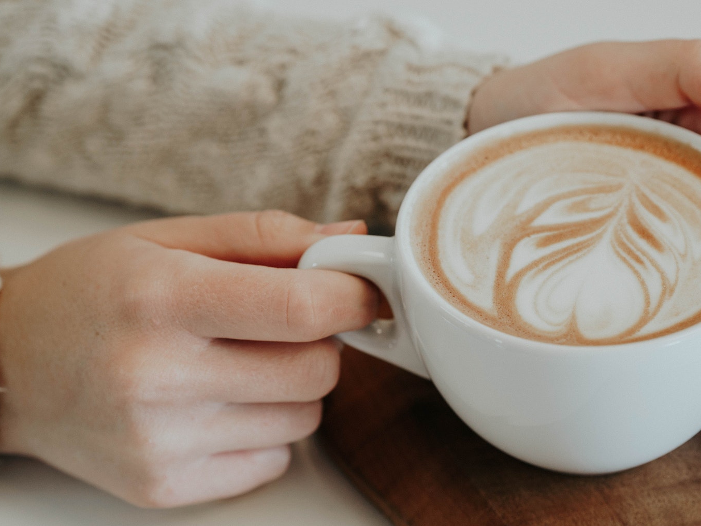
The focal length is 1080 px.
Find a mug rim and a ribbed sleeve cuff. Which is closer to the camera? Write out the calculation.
Mug rim: at (600, 120), depth ~ 32.4 cm
Ribbed sleeve cuff: at (404, 128), depth ~ 38.2 cm
Compare the depths: 32.4 < 38.2
Answer: mug rim
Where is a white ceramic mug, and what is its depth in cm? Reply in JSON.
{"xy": [549, 375], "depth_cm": 25.5}
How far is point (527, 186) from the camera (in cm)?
31.0
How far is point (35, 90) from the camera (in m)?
0.404
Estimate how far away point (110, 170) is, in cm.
41.0
